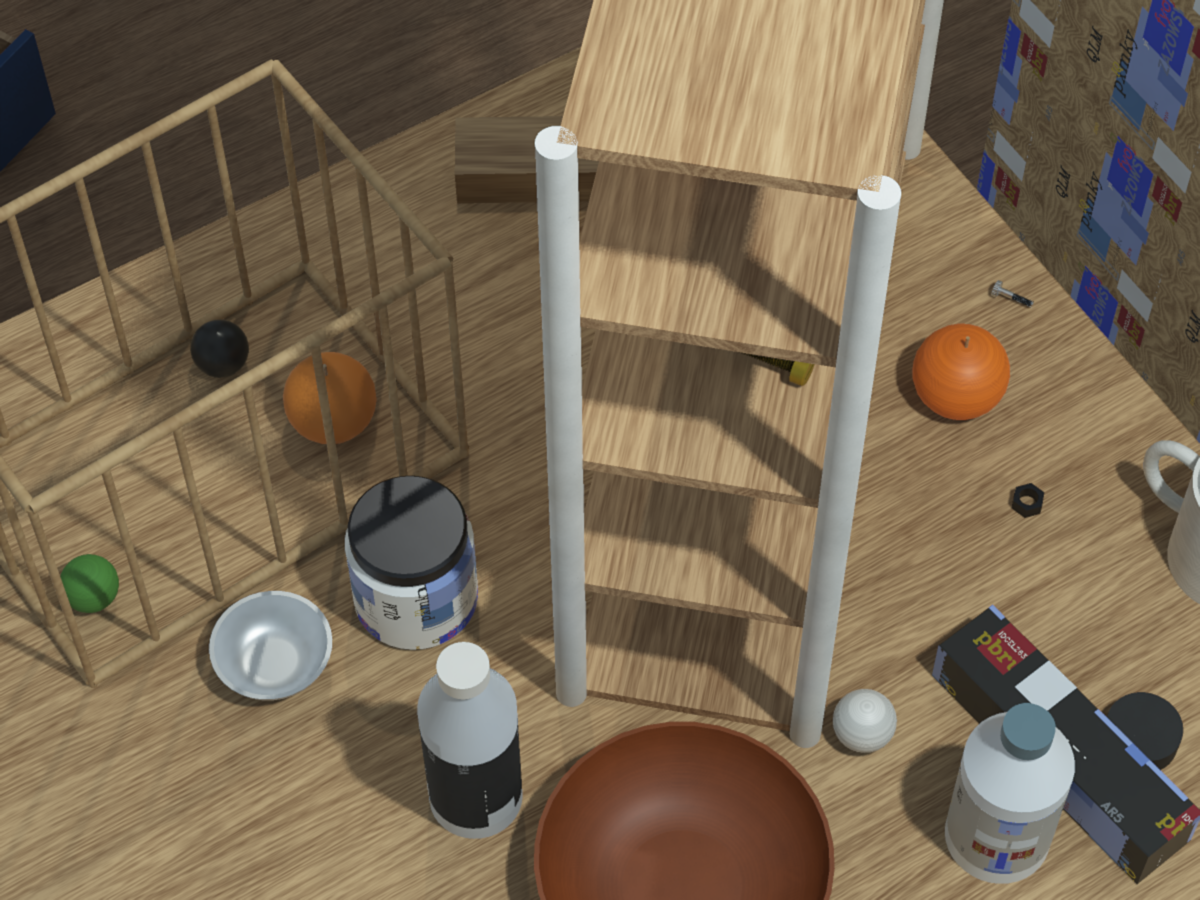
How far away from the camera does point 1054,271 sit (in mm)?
2481

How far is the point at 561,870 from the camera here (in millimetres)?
1625

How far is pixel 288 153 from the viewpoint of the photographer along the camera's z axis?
5.838 ft

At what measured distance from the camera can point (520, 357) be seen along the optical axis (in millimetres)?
1852

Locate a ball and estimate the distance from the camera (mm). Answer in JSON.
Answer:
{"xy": [90, 583], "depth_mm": 1718}

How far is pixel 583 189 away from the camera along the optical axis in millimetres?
1912

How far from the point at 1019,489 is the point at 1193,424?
65.3 centimetres

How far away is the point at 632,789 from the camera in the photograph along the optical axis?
5.450ft

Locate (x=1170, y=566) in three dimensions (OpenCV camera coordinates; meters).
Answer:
(0.373, 0.076, 1.758)

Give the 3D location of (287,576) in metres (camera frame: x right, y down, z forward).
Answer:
(-0.205, 0.083, 1.760)

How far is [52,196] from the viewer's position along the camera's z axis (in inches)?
119.57

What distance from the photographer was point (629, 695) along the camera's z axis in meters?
1.703

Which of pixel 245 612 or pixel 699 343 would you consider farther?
pixel 245 612

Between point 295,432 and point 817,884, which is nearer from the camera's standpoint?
point 817,884

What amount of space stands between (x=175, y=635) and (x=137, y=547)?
0.076m

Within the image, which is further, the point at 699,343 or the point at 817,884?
the point at 817,884

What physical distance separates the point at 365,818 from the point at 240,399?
0.327m

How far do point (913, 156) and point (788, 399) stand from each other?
1.637 ft
